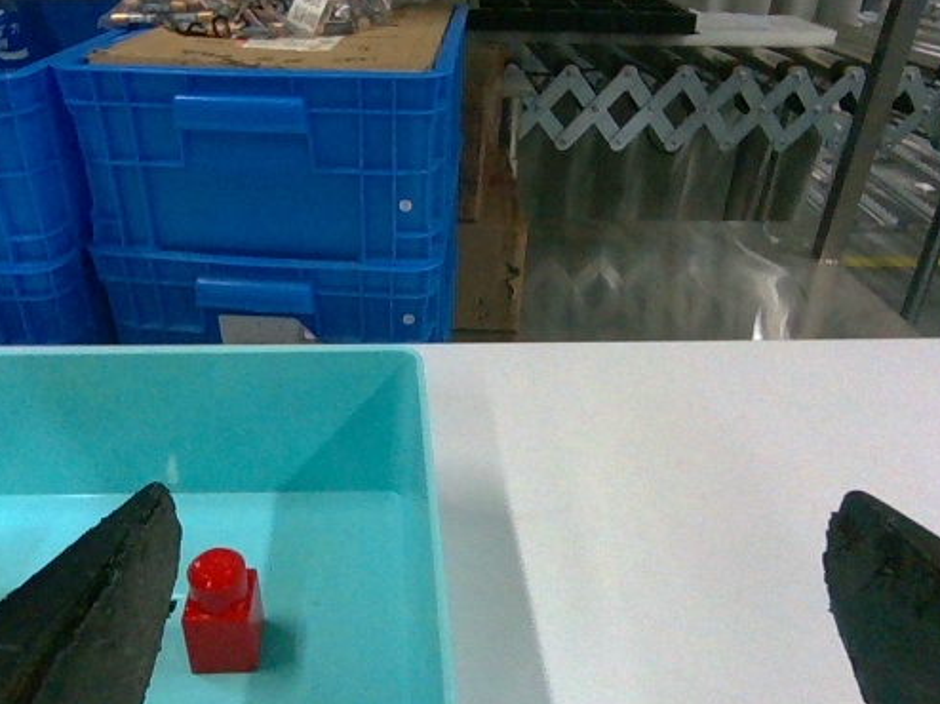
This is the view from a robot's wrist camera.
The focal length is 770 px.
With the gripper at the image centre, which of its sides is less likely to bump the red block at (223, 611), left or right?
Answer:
right
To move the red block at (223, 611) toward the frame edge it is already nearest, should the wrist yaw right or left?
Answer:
right
